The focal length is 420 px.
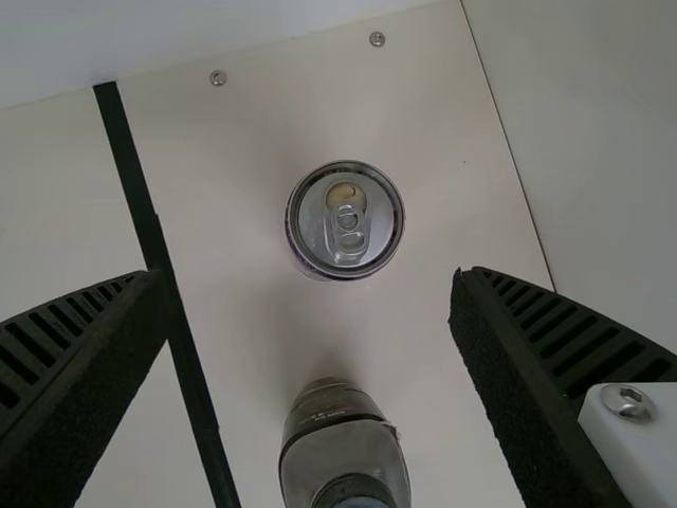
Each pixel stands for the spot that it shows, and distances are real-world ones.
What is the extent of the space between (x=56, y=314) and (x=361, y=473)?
0.478 ft

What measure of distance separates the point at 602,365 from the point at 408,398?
28.4 cm

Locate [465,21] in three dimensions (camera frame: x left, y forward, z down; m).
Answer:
(-0.112, 0.365, -0.206)

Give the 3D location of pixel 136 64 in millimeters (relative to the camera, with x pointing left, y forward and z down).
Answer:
(159, 323, -149)

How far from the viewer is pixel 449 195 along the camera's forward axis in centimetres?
35.4

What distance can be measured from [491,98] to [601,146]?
120 millimetres

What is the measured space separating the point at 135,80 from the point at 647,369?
380 mm

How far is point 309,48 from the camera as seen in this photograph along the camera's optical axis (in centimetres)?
35.1

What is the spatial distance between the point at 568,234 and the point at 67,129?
0.407 metres

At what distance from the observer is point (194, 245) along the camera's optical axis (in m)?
0.332

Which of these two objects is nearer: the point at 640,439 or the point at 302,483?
the point at 640,439

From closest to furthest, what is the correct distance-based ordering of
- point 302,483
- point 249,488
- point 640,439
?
point 640,439 < point 302,483 < point 249,488

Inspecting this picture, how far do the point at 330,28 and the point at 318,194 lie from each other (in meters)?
0.231

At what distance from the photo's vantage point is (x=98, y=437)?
3.16 inches

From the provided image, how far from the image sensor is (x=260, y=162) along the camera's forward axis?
1.118ft

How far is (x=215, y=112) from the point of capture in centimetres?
34.0

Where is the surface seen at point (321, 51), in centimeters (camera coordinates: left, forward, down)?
(1.5, 35.1, -17.2)

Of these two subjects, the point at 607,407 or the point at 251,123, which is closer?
the point at 607,407

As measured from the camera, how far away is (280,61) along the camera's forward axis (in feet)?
1.141

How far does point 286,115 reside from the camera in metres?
0.345

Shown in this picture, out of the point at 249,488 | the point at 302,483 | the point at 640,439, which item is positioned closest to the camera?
the point at 640,439

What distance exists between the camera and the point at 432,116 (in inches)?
14.04

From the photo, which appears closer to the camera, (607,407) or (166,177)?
(607,407)
